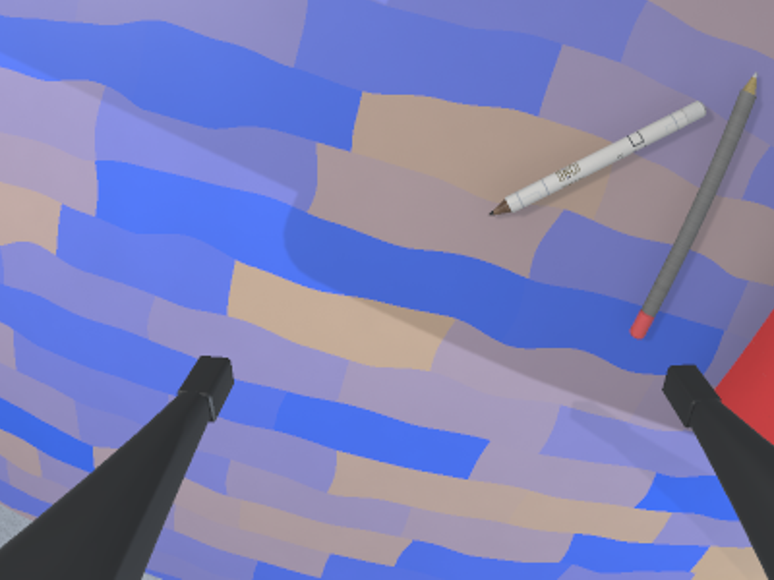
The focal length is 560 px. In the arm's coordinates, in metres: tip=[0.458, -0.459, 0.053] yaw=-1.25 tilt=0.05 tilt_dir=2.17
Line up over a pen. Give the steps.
Pen: pixel (600, 159)
Going straight down, the gripper lands at: (451, 221)
Gap right in the picture ~ 0.058 m
Gap up in the picture ~ 0.031 m
Picture right, in the arm's axes = (cos(yaw), sin(yaw)) = (cos(-1.25), sin(-1.25)) = (0.315, -0.949)
Picture up, in the arm's axes = (-sin(yaw), cos(yaw)) = (0.949, 0.315)
Move = gap right * picture right + gap up * picture up = 0.058 * (0.315, -0.949) + 0.031 * (0.949, 0.315) = (0.048, -0.045) m
Target = tip + move = (0.458, -0.459) + (0.048, -0.045) = (0.506, -0.504) m
Length of the move = sqrt(0.048**2 + (-0.045)**2) = 0.066 m
Already lined up (within 0.02 m)? 0.066 >= 0.02, so no
